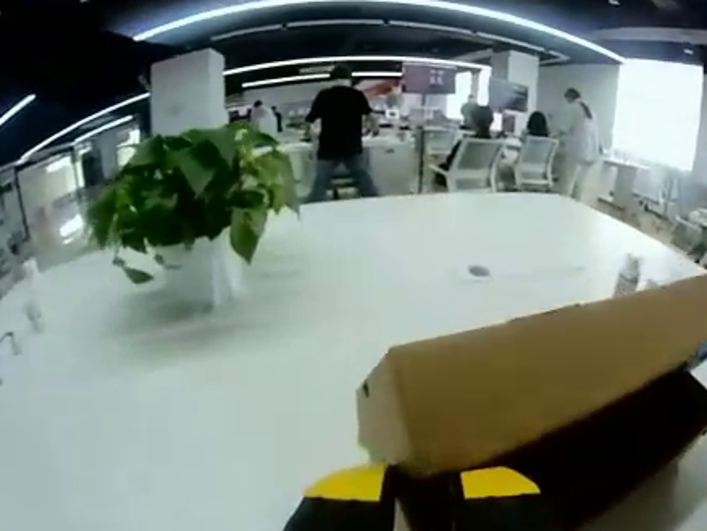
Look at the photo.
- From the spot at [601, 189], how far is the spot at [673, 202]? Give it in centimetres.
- around 110.6 centimeters
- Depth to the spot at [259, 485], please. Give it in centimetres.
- around 25.2 centimeters
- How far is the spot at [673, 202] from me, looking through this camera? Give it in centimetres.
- around 289.9 centimeters
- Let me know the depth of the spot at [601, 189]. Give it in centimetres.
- around 378.1 centimeters
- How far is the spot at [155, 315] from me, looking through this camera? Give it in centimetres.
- around 54.1 centimeters
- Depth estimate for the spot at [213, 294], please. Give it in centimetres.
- around 53.7 centimeters
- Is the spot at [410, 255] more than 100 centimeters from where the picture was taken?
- no
